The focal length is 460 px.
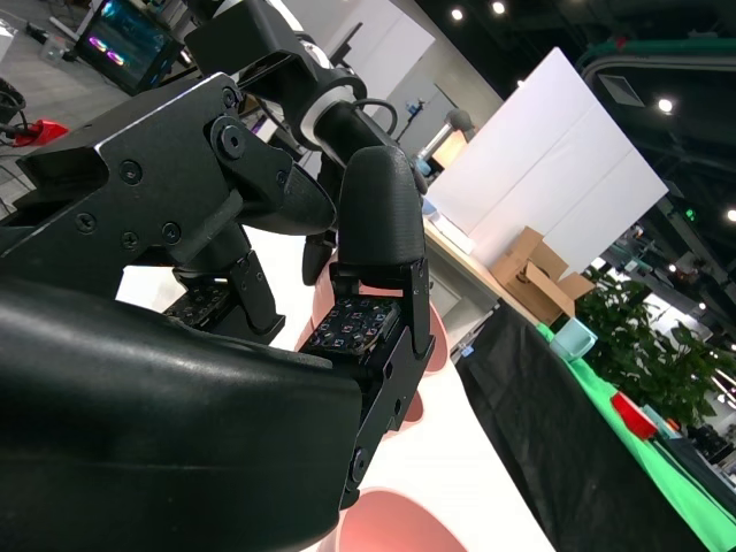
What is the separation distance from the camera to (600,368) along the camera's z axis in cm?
388.0

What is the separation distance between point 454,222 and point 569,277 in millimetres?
694

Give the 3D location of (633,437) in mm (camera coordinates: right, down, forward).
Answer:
(499, 303, 856)

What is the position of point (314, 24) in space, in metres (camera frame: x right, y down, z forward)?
(-0.428, -1.910, 3.387)

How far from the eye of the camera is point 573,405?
0.955 metres

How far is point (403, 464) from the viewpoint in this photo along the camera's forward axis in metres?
0.405

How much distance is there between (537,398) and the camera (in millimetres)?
1026

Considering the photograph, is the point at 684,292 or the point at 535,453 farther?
the point at 684,292

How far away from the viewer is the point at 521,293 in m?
2.204

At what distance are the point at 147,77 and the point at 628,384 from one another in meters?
4.186

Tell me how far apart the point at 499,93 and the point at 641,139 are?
1.500m

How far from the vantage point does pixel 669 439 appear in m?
1.090

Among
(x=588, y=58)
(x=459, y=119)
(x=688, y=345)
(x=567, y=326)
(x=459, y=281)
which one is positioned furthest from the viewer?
(x=588, y=58)

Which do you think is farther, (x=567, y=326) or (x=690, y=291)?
(x=690, y=291)

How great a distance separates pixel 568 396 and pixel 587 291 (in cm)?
151.2

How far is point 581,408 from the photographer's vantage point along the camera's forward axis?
3.082ft

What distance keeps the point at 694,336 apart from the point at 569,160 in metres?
2.202

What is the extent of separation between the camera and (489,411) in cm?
107.6

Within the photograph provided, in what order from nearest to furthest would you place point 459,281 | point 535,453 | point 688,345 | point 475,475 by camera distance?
point 475,475
point 535,453
point 459,281
point 688,345

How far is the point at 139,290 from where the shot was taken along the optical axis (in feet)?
1.114

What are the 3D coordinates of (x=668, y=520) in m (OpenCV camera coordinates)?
(0.489, 0.399, 0.737)

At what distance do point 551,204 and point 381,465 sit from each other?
224.7 centimetres

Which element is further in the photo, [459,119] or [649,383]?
[649,383]
